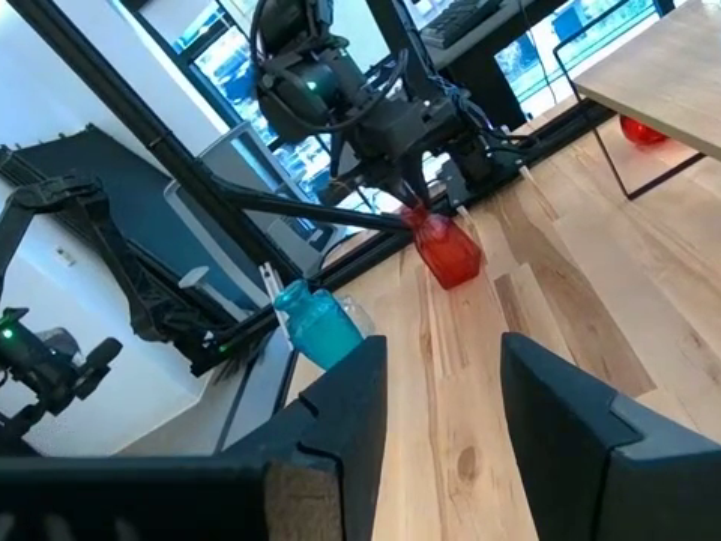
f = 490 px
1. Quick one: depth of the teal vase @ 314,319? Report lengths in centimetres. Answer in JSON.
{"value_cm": 54.9}
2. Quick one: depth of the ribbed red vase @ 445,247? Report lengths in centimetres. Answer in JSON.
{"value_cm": 57.7}
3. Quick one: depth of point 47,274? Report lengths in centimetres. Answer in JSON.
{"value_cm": 295.7}
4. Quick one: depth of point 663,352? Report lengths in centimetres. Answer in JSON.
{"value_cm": 33.7}
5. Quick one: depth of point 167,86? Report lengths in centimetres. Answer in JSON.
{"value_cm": 350.8}
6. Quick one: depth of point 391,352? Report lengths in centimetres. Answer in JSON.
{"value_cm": 58.1}
